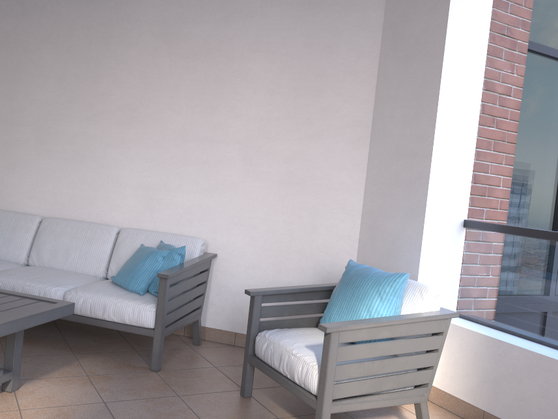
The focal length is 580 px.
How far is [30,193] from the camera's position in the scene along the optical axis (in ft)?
15.1

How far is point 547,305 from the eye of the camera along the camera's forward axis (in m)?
3.11

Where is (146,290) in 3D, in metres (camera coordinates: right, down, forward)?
(-0.85, 0.52, 3.67)

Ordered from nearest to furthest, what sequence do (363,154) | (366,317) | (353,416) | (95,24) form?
(366,317) < (353,416) < (363,154) < (95,24)

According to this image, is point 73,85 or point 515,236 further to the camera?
point 73,85

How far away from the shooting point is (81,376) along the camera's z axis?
3.23 meters

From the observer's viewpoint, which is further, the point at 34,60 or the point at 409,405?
the point at 34,60

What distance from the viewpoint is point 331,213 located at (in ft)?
13.1

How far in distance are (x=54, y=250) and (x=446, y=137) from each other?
2855mm

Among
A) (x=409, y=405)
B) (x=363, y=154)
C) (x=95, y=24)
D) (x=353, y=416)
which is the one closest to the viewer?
(x=353, y=416)

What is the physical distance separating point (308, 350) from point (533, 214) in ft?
8.05

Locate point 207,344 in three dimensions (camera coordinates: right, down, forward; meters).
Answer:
(-0.52, 0.97, 4.15)

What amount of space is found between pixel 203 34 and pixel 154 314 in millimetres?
2065

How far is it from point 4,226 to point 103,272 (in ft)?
3.11

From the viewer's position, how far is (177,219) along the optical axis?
4.28 metres

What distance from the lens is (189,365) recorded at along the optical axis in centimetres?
364

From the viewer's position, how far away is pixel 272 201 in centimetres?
410

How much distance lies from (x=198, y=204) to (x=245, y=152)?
52 centimetres

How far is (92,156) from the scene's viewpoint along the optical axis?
14.6 feet

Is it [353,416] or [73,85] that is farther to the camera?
[73,85]

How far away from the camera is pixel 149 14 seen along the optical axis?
4320 mm

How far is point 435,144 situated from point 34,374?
104 inches

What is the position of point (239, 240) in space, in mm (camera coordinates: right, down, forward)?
(-283, 225, 4164)
